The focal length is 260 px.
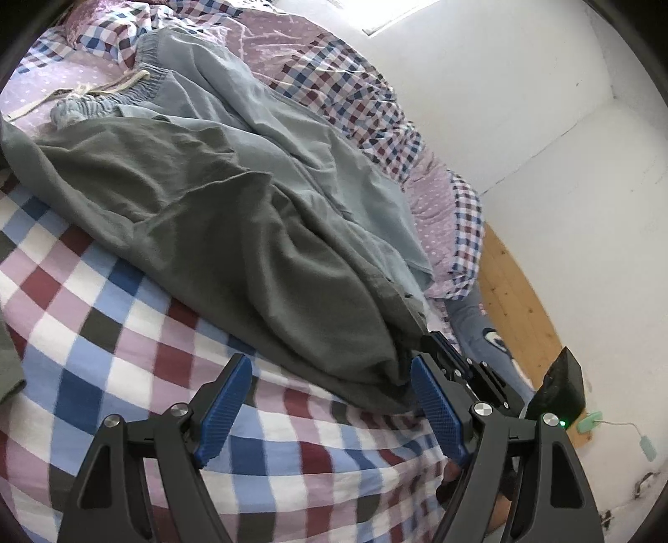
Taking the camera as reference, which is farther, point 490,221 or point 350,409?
point 490,221

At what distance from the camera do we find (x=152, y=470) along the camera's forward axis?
78 millimetres

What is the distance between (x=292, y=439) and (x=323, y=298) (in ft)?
0.391

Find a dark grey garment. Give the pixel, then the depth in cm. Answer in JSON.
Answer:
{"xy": [201, 217], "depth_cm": 16.2}

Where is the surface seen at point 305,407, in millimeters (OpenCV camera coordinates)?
(-19, 94, 191)

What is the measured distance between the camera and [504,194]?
1.247m

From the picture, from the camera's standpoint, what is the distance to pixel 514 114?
0.918 metres

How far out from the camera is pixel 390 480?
17.5 centimetres

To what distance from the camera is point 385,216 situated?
603mm

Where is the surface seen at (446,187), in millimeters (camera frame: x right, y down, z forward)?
(439, -380, 828)

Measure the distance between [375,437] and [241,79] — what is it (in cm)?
53.9

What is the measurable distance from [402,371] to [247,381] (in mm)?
185

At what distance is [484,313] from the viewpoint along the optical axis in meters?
0.934

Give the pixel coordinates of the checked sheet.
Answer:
(105, 343)

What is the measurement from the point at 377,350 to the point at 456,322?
791 millimetres

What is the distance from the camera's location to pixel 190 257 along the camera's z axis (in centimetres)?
16.2

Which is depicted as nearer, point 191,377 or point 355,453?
point 191,377

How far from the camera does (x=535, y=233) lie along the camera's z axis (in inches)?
40.58

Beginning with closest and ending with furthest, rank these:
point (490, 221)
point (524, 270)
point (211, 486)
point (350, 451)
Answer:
point (211, 486) → point (350, 451) → point (524, 270) → point (490, 221)
